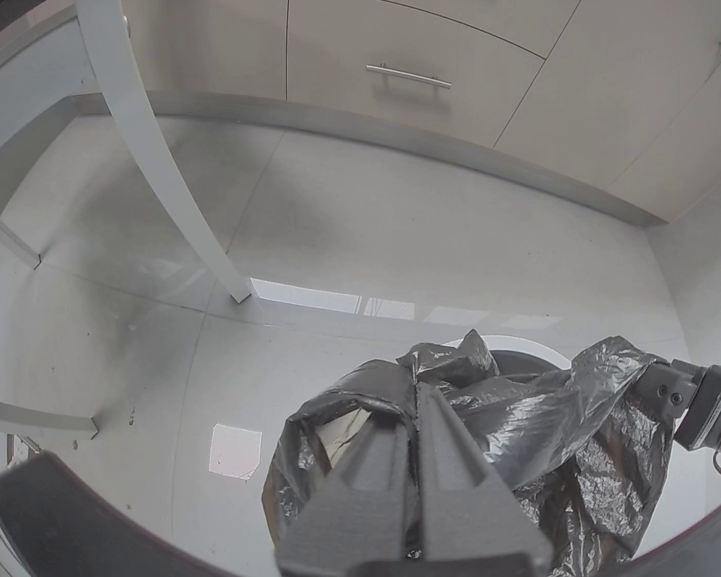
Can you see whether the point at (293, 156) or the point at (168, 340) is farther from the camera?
The point at (293, 156)
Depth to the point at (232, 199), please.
485 mm
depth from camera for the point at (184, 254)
429 mm
